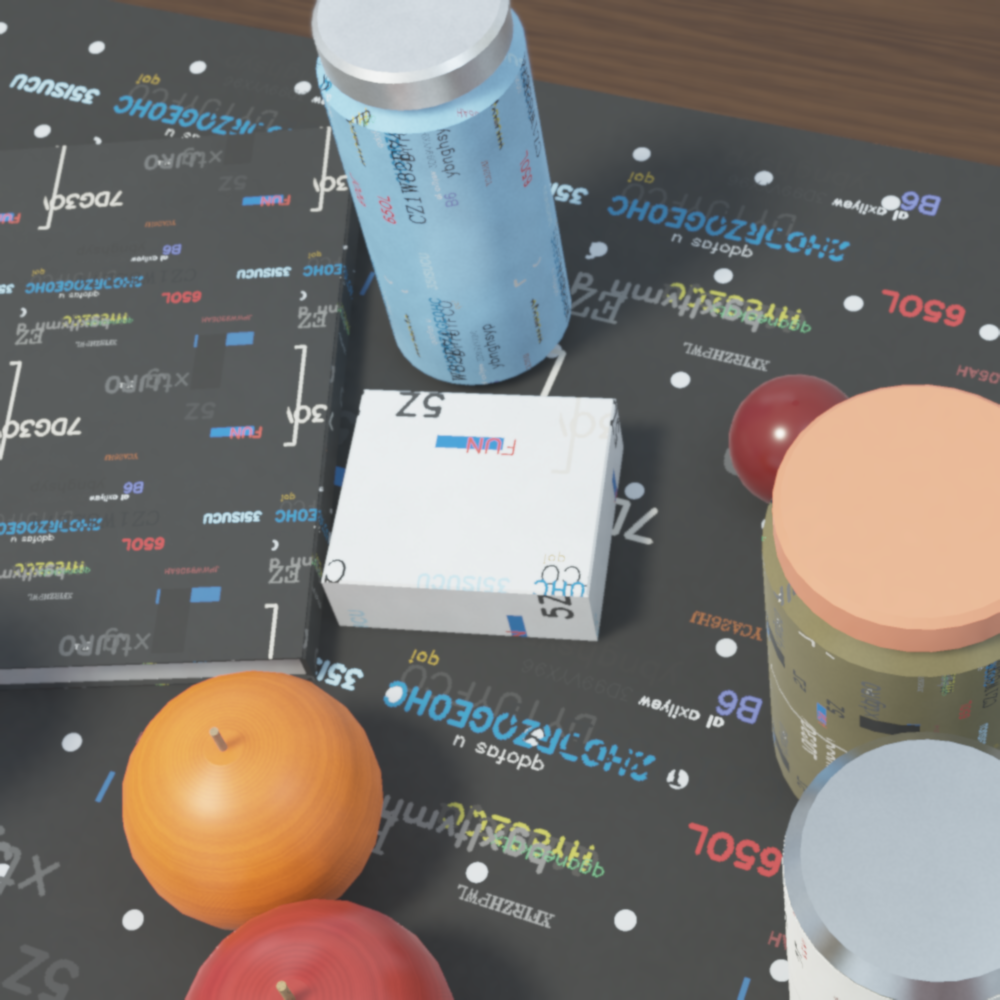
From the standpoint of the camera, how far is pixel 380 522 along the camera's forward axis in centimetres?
63.1

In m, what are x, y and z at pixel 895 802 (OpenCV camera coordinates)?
(0.090, 0.069, 0.457)

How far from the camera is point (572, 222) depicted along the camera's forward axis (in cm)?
72.5

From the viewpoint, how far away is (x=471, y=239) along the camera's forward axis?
62.2 centimetres

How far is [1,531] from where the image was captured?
667 mm

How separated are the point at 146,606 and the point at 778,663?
21.8 cm

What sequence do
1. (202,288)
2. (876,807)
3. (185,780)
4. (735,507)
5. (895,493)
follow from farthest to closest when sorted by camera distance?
(202,288) > (735,507) > (185,780) > (895,493) > (876,807)

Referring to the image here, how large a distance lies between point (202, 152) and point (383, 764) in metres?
0.261

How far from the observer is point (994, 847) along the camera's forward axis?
448mm

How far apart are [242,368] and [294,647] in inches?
4.49

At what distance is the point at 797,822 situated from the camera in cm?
46.0

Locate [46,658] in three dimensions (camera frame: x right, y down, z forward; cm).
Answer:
(-14.4, 5.0, 63.7)

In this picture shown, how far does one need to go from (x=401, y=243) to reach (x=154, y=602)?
14.0cm

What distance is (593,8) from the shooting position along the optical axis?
1830 millimetres

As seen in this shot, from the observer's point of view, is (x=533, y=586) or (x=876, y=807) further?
(x=533, y=586)

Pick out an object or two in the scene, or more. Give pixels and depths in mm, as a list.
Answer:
- jar (447,179): 598 mm

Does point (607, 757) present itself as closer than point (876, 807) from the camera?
No

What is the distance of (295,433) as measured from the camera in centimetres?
67.2
